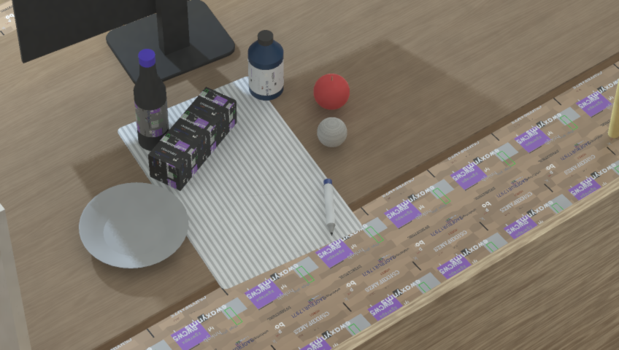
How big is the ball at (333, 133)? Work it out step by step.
Actual size ≈ 5.5 cm
Endpoints: (321, 121), (342, 142)
Size in pixels = √((342 − 321)² + (142 − 121)²) = 30 px
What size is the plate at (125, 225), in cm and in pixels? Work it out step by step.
Actual size ≈ 19.6 cm
Endpoints: (79, 225), (187, 225)
Size in pixels = 187 − 79 = 108 px
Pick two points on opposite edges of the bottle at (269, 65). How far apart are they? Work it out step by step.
Actual size ≈ 6.6 cm
Endpoints: (248, 65), (283, 65)
Size in pixels = 283 − 248 = 35 px
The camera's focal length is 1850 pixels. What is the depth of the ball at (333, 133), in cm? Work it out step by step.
Depth = focal length × actual size ÷ size in pixels = 1850 × 5.5 ÷ 30 = 339.2 cm
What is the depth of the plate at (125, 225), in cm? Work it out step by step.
Depth = focal length × actual size ÷ size in pixels = 1850 × 19.6 ÷ 108 = 335.7 cm
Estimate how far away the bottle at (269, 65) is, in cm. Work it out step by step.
Depth = focal length × actual size ÷ size in pixels = 1850 × 6.6 ÷ 35 = 348.9 cm
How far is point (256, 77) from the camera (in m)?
3.53
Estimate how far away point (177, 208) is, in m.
3.38
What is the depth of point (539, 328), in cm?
334.1
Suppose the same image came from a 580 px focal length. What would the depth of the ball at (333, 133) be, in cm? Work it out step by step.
Depth = focal length × actual size ÷ size in pixels = 580 × 5.5 ÷ 30 = 106.3 cm
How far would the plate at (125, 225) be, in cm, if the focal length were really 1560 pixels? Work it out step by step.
Depth = focal length × actual size ÷ size in pixels = 1560 × 19.6 ÷ 108 = 283.1 cm
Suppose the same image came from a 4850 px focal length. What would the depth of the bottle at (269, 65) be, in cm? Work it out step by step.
Depth = focal length × actual size ÷ size in pixels = 4850 × 6.6 ÷ 35 = 914.6 cm
